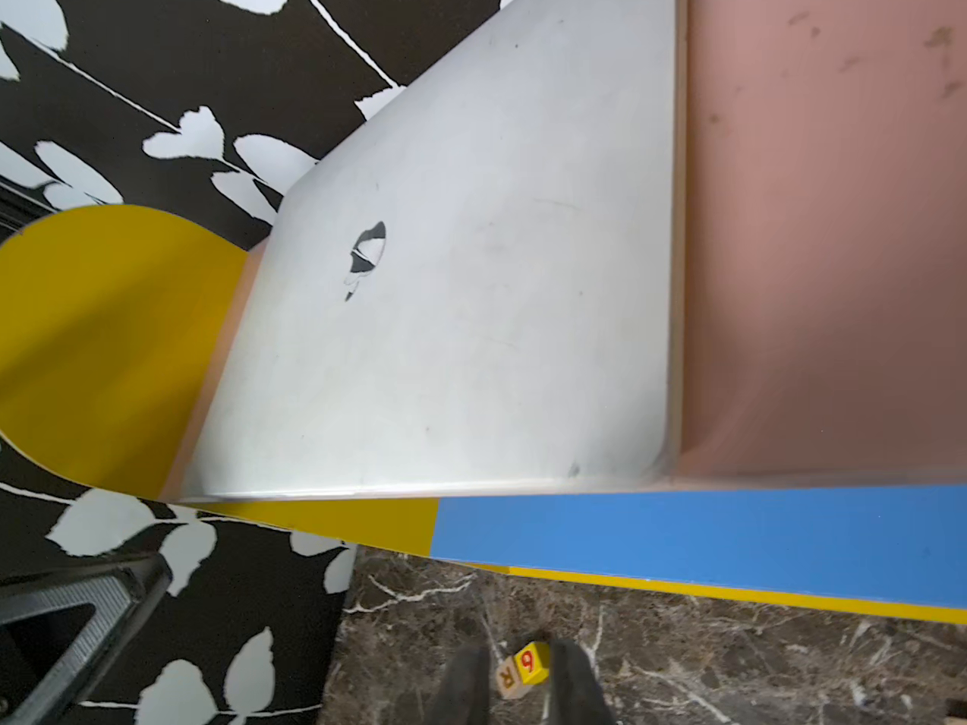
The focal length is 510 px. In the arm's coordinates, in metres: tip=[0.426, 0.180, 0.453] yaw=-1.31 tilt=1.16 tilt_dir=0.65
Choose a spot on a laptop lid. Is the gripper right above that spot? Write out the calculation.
Laptop lid: pixel (460, 300)
Where the gripper would land: (900, 703)
Offset right in the image ≈ -0.038 m
Offset up in the image ≈ 0.110 m
Image right, in the arm's axes = (cos(yaw), sin(yaw)) = (cos(-1.31), sin(-1.31)) = (0.258, -0.966)
Image up, in the arm's axes = (-sin(yaw), cos(yaw)) = (0.966, 0.258)
Move = offset right * image right + offset up * image up = -0.038 * (0.258, -0.966) + 0.110 * (0.966, 0.258) = (0.096, 0.065) m
Target = tip + move = (0.426, 0.180) + (0.096, 0.065) = (0.522, 0.245) m
Length of the move = sqrt(0.096^2 + 0.065^2) = 0.116 m
Lined up (within 0.02 m)? 0.116 >= 0.02, so no
